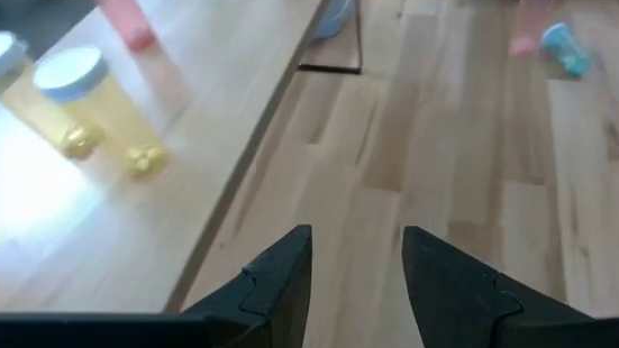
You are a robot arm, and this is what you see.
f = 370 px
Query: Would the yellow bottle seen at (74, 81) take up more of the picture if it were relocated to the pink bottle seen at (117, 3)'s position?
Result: no
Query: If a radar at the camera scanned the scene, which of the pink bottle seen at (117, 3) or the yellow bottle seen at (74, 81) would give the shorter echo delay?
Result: the yellow bottle
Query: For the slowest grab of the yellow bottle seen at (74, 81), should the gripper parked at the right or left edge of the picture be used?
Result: right
